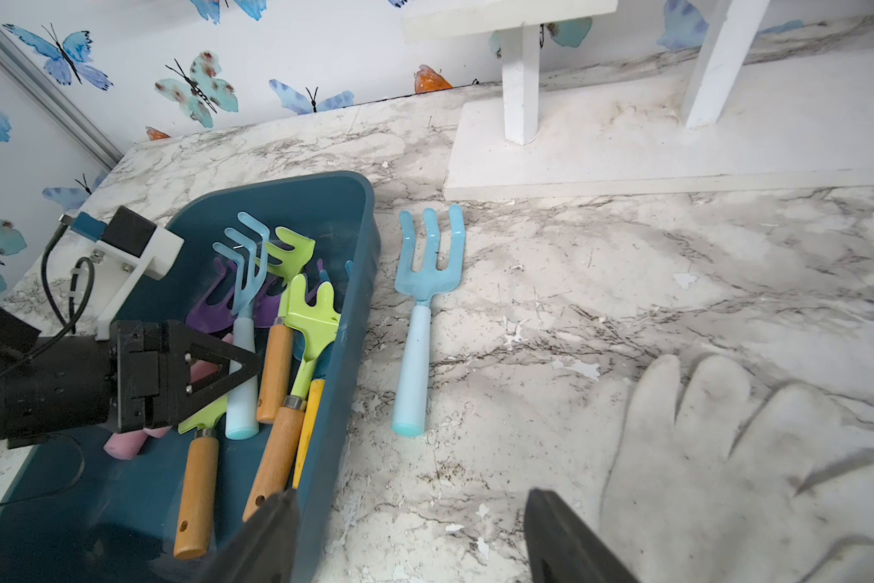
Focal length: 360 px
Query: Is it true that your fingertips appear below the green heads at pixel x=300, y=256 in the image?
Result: Yes
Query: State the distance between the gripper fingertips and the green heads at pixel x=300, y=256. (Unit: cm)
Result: Roughly 29.6 cm
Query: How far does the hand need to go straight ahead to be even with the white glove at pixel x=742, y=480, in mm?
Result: Roughly 80 mm
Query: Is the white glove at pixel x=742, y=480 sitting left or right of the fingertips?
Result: Right
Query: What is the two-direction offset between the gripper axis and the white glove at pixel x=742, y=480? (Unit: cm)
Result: Right: 19.4 cm / down: 8.3 cm
